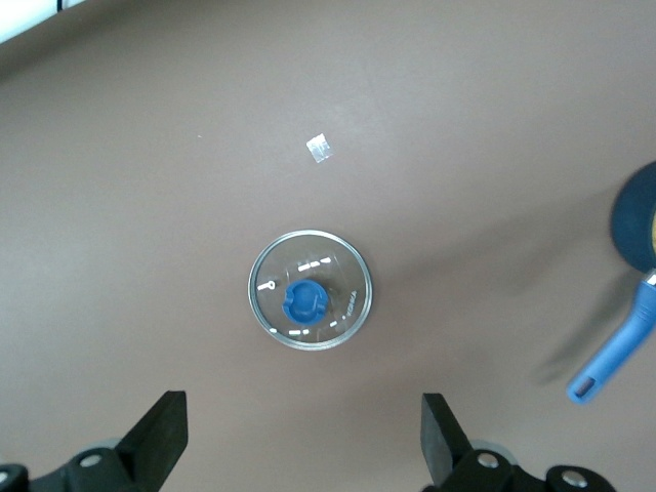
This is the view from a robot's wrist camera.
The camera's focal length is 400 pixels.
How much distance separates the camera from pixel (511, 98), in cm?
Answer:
49.2cm.
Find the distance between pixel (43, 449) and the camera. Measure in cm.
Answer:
63.8cm.
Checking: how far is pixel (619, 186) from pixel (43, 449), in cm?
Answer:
93.8cm.
